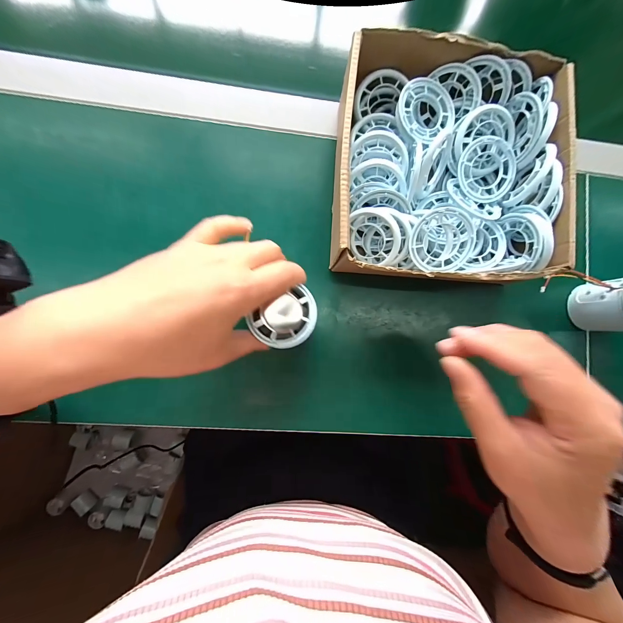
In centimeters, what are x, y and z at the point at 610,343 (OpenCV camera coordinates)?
(46.2, 4.9, 42.6)

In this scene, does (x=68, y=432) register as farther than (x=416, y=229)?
Yes

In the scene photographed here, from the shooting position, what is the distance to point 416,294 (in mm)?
281

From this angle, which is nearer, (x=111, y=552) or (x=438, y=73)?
(x=438, y=73)

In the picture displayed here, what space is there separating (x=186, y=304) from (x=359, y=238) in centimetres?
17.7

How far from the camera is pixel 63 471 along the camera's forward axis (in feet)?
2.765

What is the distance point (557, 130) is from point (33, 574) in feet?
4.779

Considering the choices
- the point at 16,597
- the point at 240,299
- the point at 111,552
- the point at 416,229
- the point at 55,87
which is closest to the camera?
the point at 240,299

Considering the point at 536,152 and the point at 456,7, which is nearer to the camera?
the point at 536,152

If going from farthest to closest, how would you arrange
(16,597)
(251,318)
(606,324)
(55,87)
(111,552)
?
(111,552)
(16,597)
(55,87)
(606,324)
(251,318)

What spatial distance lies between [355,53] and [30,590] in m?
1.398

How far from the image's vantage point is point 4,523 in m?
0.741

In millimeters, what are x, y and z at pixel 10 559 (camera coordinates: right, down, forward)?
(-821, 677, 753)

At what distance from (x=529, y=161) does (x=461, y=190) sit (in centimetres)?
6.1

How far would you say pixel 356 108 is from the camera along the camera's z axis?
0.262 m

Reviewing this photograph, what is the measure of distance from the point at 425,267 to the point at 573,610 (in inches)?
12.53

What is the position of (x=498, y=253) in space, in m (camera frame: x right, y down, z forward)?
(0.175, -0.055, 0.259)

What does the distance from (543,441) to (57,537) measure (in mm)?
1272

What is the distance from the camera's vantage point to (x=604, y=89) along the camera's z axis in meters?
0.642

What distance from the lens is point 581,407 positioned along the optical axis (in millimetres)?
137

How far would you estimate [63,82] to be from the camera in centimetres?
41.4

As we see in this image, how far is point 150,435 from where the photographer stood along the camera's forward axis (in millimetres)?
893

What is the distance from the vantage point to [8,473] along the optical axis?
2.422 ft
